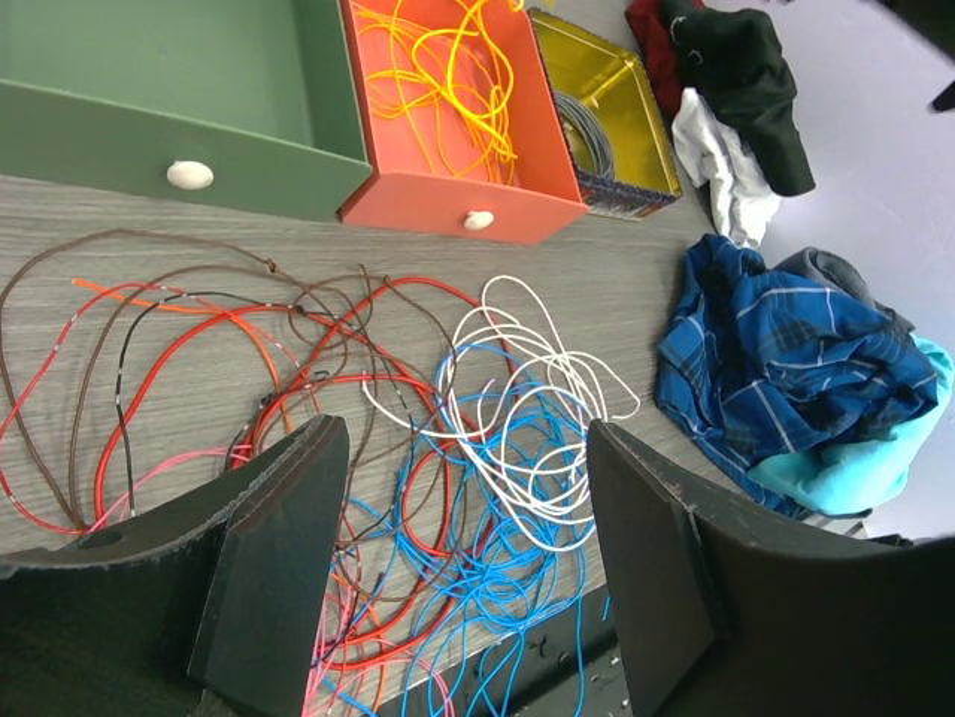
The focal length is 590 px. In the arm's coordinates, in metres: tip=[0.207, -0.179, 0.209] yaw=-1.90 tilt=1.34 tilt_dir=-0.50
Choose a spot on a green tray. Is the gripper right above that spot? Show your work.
Green tray: pixel (121, 88)
Going straight down, the gripper lands at: (236, 524)
Gap right in the image ≈ -0.101 m
Gap up in the image ≈ 0.227 m
Image right, in the arm's axes = (cos(yaw), sin(yaw)) = (cos(-1.90), sin(-1.90)) = (-0.323, -0.946)
Image up, in the arm's axes = (-sin(yaw), cos(yaw)) = (0.946, -0.323)
Move = gap right × image right + gap up × image up = -0.101 × (-0.323, -0.946) + 0.227 × (0.946, -0.323) = (0.247, 0.022) m
Target = tip + move = (0.207, -0.179) + (0.247, 0.022) = (0.454, -0.157) m
Length of the move = √(0.247² + 0.022²) = 0.248 m
Lined up (within 0.02 m)? 0.248 ≥ 0.02, so no
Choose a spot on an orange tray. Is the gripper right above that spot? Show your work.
Orange tray: pixel (412, 194)
Going straight down, the gripper lands at: (236, 524)
Gap right in the image ≈ 0.063 m
Gap up in the image ≈ 0.202 m
Image right, in the arm's axes = (cos(yaw), sin(yaw)) = (cos(-1.90), sin(-1.90)) = (-0.323, -0.946)
Image up, in the arm's axes = (-sin(yaw), cos(yaw)) = (0.946, -0.323)
Move = gap right × image right + gap up × image up = 0.063 × (-0.323, -0.946) + 0.202 × (0.946, -0.323) = (0.171, -0.125) m
Target = tip + move = (0.207, -0.179) + (0.171, -0.125) = (0.378, -0.304) m
Length of the move = √(0.171² + (-0.125)²) = 0.212 m
Lined up (within 0.02 m)? 0.212 ≥ 0.02, so no
